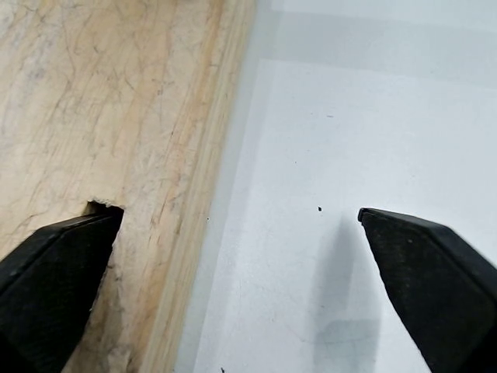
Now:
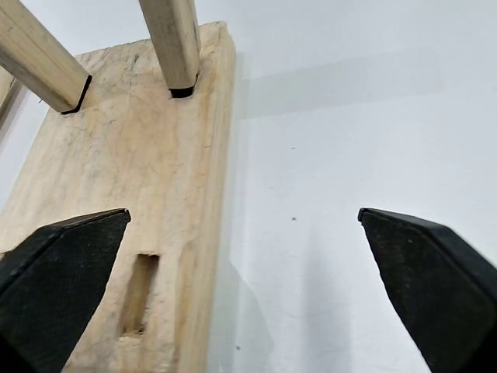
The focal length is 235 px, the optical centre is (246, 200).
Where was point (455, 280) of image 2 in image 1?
on the gripper
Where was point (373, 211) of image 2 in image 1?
on the gripper
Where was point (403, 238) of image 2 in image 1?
on the gripper
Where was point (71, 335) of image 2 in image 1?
on the gripper
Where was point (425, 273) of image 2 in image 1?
on the gripper
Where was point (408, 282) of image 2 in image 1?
on the gripper
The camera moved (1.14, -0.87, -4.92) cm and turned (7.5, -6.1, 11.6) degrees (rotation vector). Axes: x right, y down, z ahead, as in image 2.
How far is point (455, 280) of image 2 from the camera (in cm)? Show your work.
Match in image 1: it moves with the camera, so can't triangulate
Estimated depth ≈ 5.4 cm
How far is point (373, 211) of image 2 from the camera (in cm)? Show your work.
Match in image 1: it moves with the camera, so can't triangulate
Estimated depth ≈ 8.6 cm
